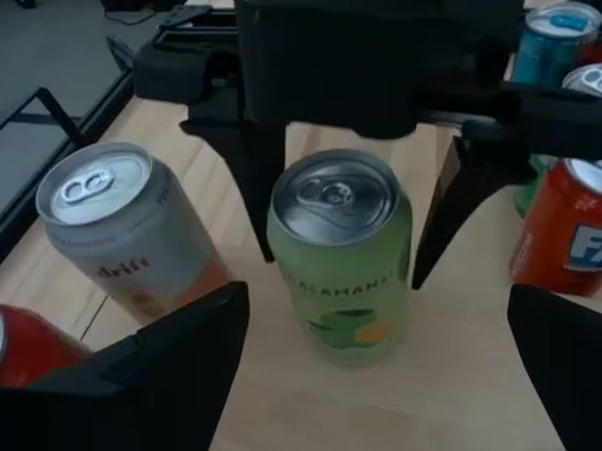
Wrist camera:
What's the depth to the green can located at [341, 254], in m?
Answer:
0.166 m, roughly.
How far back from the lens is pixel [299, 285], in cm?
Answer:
The depth is 18.5 cm.
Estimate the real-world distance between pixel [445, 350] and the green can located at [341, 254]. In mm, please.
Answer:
Around 128 mm.
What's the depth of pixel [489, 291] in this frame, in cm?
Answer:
I'd say 26.8 cm.
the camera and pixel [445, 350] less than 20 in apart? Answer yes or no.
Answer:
Yes
